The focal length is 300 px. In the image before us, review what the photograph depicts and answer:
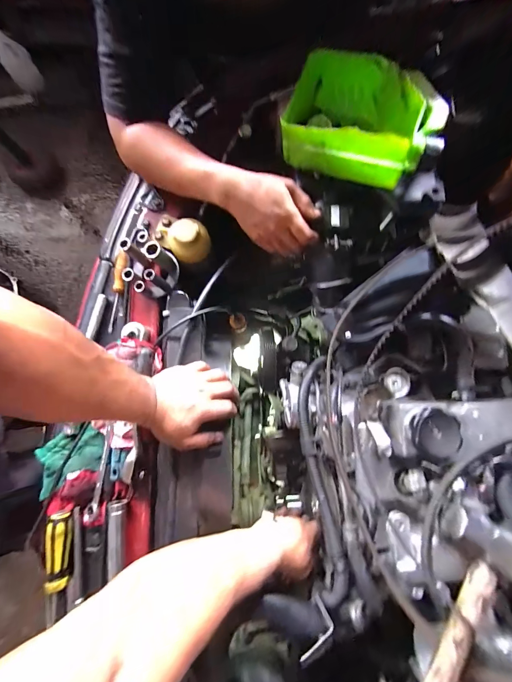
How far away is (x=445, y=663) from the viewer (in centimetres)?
31.9

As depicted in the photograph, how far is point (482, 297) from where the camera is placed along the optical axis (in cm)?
43.0

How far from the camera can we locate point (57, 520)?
1.490 feet

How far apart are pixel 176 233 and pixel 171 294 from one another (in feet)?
0.369

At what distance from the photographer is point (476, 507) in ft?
1.252

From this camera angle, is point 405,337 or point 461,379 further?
point 405,337

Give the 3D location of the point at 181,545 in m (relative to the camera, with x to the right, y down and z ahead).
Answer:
(-0.089, 0.246, 0.354)

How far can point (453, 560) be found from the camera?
14.15 inches

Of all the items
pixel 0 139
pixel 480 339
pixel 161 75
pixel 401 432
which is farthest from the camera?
pixel 0 139

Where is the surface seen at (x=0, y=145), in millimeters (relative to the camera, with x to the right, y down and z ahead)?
(-1572, -1204, 1813)

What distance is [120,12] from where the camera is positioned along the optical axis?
42.6 centimetres

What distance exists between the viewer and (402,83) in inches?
15.87

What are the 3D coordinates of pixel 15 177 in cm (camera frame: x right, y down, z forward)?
(-156.5, -106.4, 192.4)

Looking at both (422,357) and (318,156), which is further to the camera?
(422,357)

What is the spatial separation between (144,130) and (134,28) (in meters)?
0.135

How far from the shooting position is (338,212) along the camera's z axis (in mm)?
457

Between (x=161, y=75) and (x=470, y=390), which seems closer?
(x=470, y=390)

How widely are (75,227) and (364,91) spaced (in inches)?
68.18

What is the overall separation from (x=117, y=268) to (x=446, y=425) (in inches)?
23.14

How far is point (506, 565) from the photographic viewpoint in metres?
0.331

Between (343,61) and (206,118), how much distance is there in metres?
0.292

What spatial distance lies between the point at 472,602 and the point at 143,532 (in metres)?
0.422

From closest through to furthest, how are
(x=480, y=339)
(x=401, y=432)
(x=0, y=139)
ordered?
(x=401, y=432) < (x=480, y=339) < (x=0, y=139)
